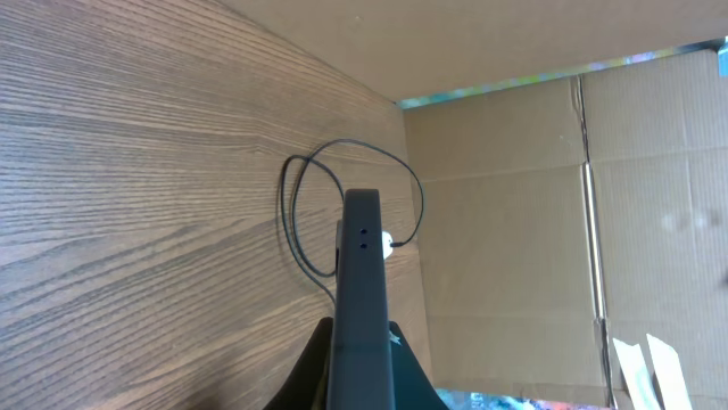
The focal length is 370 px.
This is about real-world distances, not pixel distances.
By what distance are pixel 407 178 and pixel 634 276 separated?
1.919 feet

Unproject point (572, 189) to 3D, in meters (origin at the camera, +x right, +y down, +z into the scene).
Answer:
(0.499, -0.039, 0.884)

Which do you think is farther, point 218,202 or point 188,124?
point 218,202

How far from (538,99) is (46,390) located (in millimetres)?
997

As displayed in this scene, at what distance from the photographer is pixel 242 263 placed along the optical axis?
425mm

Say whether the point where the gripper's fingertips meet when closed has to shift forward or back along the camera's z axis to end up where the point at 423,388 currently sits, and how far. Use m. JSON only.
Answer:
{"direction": "back", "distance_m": 0.035}

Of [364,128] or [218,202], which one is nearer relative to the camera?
[218,202]

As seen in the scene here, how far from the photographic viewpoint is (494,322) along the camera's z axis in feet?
3.211

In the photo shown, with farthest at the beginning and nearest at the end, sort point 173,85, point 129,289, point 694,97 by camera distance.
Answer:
1. point 694,97
2. point 173,85
3. point 129,289

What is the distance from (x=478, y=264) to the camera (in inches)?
38.86

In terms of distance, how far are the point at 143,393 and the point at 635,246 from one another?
3.168 ft

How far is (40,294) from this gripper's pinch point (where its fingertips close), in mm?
269

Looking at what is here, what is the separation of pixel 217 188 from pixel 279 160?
0.122m

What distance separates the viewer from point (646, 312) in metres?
0.835

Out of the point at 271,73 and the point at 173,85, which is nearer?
the point at 173,85

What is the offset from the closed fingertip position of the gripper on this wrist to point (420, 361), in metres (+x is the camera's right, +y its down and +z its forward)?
(0.149, 0.383, 0.890)

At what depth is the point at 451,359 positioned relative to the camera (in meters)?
1.040

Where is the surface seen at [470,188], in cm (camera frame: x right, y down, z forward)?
(28.0, -4.6, 98.5)

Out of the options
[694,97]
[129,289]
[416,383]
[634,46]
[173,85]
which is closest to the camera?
[416,383]

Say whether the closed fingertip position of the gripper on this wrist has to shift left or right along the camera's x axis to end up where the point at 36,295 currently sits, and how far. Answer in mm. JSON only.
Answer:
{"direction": "left", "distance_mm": 220}

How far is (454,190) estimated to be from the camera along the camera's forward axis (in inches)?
39.47

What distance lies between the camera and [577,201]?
0.881 meters

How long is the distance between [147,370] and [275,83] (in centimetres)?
37.7

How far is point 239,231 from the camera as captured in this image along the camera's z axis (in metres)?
0.424

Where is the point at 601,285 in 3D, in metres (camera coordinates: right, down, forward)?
(0.560, 0.189, 0.869)

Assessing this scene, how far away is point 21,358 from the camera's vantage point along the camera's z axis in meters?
0.237

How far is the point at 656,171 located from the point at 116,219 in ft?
3.283
